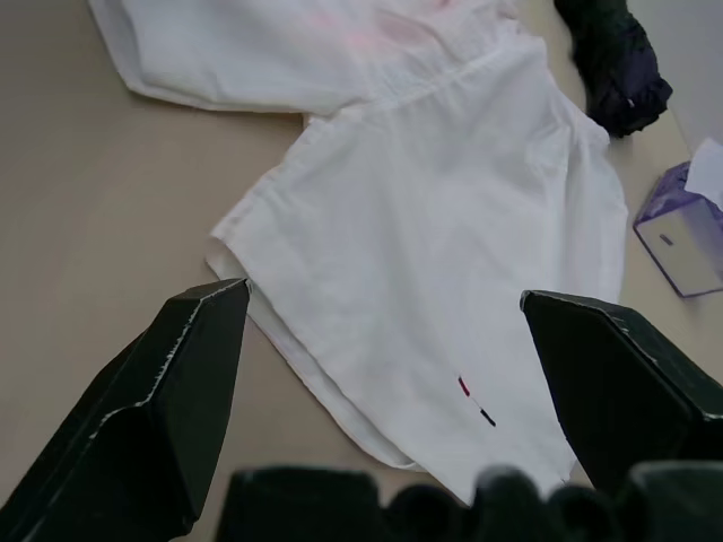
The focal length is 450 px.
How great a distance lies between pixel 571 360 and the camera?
82mm

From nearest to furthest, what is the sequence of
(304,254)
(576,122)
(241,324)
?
1. (241,324)
2. (304,254)
3. (576,122)

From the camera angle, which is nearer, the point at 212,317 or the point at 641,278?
the point at 212,317

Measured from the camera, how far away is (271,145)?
0.775 ft

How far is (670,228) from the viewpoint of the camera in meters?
0.408

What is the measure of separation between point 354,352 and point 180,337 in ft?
0.533

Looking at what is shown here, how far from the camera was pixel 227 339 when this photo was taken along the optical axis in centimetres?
8.6

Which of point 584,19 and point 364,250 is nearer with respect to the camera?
point 364,250

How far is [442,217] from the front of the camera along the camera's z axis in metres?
0.286

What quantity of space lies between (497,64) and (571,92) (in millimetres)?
159

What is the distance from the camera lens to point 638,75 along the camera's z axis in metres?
0.418

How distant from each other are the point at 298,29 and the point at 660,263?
1.282ft

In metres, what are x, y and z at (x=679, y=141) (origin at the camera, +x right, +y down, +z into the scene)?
(0.392, -0.155, 0.540)

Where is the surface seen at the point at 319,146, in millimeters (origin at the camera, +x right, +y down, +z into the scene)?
(-20, -66, 240)

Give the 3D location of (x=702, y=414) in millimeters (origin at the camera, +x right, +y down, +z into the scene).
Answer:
(44, 19, 57)

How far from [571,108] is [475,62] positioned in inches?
4.87

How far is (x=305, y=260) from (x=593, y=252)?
0.239 m

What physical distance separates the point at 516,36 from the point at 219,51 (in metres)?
0.255

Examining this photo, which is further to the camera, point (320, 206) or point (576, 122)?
point (576, 122)

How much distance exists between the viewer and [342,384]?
0.216 m

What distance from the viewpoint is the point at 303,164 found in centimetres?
23.3

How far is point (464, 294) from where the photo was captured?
27.8 cm

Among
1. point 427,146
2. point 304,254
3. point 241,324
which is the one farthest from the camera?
point 427,146
